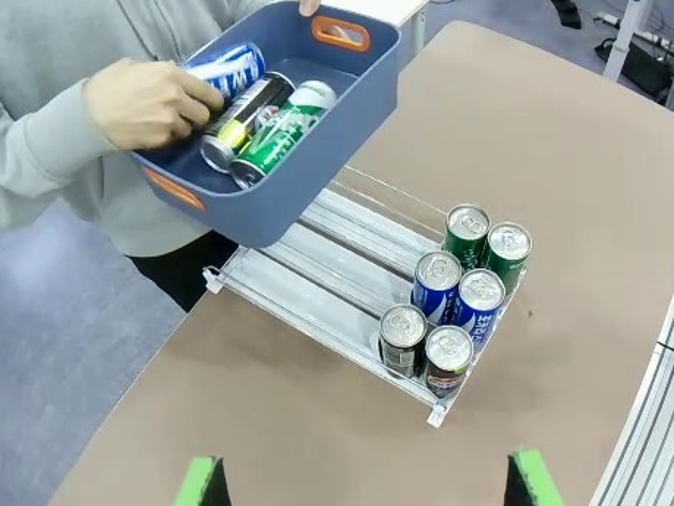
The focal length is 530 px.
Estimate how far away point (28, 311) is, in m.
1.747
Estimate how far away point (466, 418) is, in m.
0.647
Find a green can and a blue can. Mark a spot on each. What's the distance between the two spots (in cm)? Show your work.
Green can: at (469, 222), depth ≈ 60.8 cm
Blue can: at (481, 294), depth ≈ 56.6 cm
Difference across the image ≈ 8.5 cm
Depth difference = 60.8 - 56.6 = 4.2 cm
Straight-line distance = √(difference across the image² + depth difference²) = √(8.5² + 4.2²) = 9.5 cm
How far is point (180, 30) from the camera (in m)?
0.564
